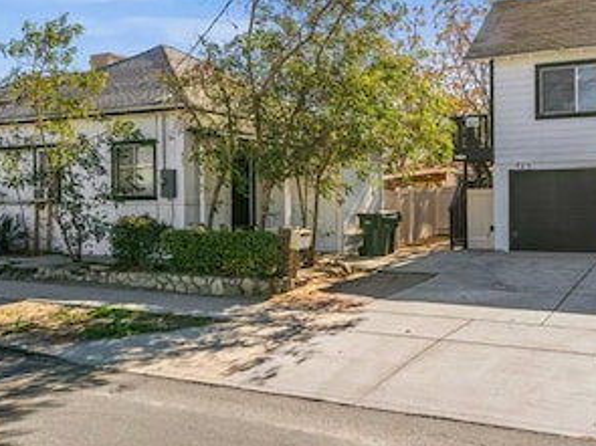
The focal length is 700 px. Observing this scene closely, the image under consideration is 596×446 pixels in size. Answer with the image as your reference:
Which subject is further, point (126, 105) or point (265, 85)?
point (126, 105)

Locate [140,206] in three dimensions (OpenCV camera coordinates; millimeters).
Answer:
(-3520, -393, 15957)

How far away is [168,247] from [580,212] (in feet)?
32.2

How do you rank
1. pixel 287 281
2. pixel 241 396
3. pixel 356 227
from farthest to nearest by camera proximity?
pixel 356 227
pixel 287 281
pixel 241 396

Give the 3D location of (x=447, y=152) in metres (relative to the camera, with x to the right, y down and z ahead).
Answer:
(3.09, -1.47, 14.28)

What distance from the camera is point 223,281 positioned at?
39.0ft

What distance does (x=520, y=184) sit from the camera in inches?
674

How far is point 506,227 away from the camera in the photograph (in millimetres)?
17250

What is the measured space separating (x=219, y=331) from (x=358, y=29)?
20.2 feet

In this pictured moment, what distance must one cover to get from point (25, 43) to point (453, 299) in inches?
366

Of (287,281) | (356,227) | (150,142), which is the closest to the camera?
(287,281)

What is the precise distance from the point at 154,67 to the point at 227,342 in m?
10.7

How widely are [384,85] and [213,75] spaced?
3141 millimetres

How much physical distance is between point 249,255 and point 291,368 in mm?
4644

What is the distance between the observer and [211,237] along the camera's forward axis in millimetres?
12225

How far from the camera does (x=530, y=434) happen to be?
5400 mm

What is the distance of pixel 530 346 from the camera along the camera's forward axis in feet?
26.1

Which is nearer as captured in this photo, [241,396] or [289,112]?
[241,396]

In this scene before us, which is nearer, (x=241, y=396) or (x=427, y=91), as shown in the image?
(x=241, y=396)

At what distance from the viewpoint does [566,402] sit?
6.07m

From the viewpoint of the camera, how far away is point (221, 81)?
12677 millimetres

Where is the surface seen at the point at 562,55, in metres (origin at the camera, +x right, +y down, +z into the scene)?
(6.32, -4.00, 16.24)

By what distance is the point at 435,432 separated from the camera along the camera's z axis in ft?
17.9
